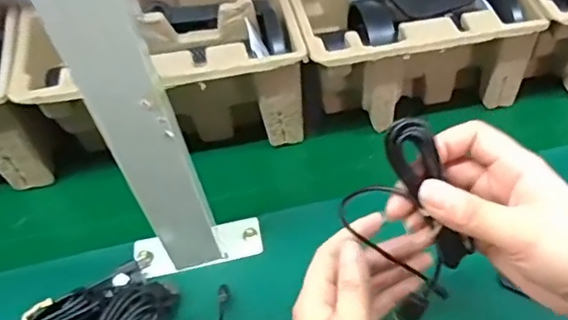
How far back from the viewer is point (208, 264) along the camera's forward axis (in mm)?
464

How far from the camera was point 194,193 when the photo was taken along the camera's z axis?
417 millimetres

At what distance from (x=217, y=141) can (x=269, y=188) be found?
7.6cm

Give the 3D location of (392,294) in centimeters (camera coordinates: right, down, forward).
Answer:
(7.5, 9.3, 37.2)

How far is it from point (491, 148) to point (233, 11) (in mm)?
342

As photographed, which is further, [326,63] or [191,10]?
[191,10]

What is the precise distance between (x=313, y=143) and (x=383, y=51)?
15.4cm

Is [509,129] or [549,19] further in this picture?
[509,129]

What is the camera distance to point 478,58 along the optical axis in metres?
0.55

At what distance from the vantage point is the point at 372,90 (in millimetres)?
534

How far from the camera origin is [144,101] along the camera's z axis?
362 millimetres

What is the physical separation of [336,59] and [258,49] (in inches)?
3.06

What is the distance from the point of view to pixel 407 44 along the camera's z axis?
0.48 m

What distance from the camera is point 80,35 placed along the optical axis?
1.082 ft

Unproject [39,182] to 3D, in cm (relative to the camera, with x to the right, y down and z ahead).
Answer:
(-21.0, 2.4, 56.8)

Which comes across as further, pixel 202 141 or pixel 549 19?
pixel 202 141

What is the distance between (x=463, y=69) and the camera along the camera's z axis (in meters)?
0.57

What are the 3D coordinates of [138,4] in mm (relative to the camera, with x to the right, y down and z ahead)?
(-125, -140, 581)

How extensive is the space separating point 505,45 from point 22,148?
16.98 inches

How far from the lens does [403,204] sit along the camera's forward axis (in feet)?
0.97

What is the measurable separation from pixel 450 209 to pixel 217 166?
360 mm
